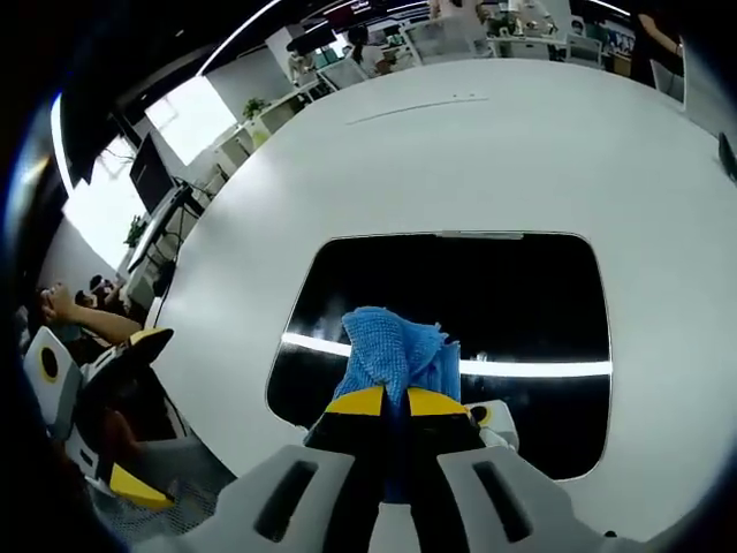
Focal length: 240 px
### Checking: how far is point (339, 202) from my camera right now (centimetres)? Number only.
26.7

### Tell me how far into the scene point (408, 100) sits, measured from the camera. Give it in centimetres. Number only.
41.9

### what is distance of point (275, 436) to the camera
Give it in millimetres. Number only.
143

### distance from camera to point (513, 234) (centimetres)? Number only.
15.7

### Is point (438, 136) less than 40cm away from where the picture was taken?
Yes

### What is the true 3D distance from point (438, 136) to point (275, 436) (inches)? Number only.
14.8

